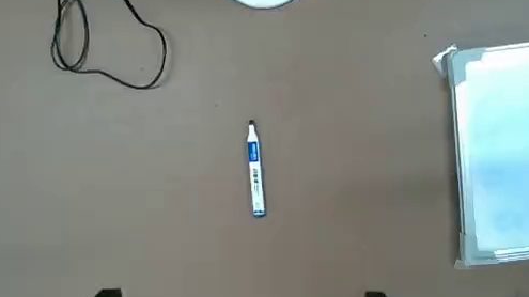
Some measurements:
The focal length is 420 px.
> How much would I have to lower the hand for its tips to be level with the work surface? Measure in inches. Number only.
17.1
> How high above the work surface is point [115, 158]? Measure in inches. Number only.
0.0
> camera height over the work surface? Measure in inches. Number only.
22.9
